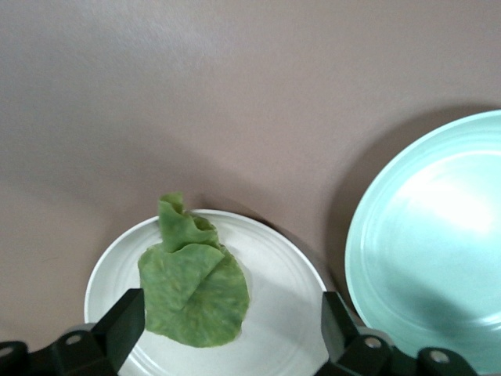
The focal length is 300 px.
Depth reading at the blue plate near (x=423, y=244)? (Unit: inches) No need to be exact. 9 inches.
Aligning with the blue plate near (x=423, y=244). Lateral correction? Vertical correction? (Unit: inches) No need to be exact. Right: 5 inches, up: 1 inch.
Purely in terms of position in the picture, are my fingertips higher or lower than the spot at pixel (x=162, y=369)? In the picture, the fingertips appear higher than the spot at pixel (x=162, y=369).
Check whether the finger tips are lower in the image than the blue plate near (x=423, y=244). Yes.
